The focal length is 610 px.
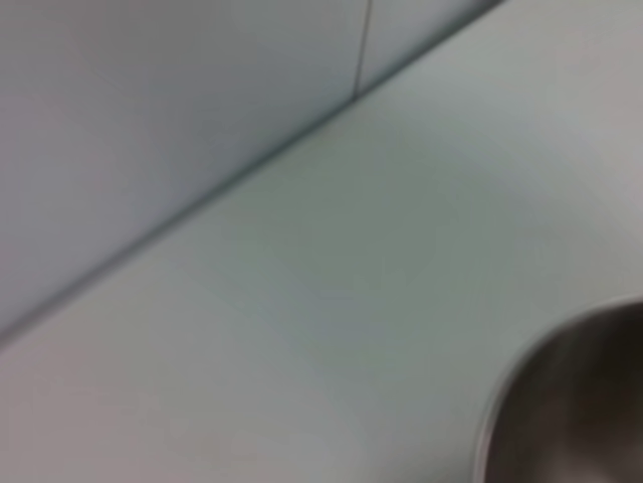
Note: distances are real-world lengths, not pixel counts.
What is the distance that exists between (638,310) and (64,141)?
25.6 cm

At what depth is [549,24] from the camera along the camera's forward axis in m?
0.578

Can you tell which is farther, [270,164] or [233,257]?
[270,164]

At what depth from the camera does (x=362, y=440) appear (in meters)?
0.292

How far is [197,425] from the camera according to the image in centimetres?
29.1

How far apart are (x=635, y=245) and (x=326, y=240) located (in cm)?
19.9

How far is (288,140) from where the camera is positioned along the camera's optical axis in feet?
1.432

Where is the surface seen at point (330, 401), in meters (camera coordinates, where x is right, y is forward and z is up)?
(0.008, 0.304, -0.078)

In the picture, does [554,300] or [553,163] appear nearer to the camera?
[554,300]

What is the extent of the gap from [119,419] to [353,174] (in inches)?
8.52

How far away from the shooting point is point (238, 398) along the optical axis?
301 millimetres

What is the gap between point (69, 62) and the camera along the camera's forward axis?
26.3 cm

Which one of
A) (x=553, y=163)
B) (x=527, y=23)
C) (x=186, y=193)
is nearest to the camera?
(x=186, y=193)

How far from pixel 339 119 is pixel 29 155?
0.780ft

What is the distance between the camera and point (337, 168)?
41.9 cm

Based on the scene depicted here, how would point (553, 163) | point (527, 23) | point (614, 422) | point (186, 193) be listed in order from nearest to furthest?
point (614, 422) < point (186, 193) < point (553, 163) < point (527, 23)

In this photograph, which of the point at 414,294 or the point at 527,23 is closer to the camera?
the point at 414,294

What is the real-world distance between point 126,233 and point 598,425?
260 mm

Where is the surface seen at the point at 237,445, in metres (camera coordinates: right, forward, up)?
(-0.036, 0.286, -0.093)

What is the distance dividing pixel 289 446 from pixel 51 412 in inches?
4.43

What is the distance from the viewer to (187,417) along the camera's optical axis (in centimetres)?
29.3

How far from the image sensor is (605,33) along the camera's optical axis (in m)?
0.576

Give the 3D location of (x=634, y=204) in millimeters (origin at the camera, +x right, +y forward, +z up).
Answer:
(217, 420, 27)
